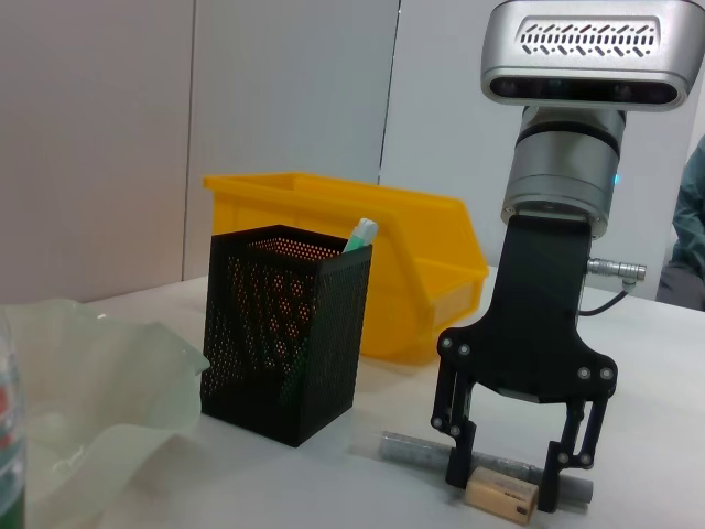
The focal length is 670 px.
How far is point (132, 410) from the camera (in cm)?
36.1
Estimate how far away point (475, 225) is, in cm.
96.2
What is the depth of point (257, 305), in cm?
37.8
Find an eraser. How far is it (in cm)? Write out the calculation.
Location: (499, 493)
Edge pixels: (468, 484), (534, 507)
Size in pixels = √((534 - 468)² + (507 - 484)²) = 70 px
True size ≈ 3.3 cm
Depth = focal length × true size / size in pixels = 670 × 3.3 / 70 = 31.6 cm
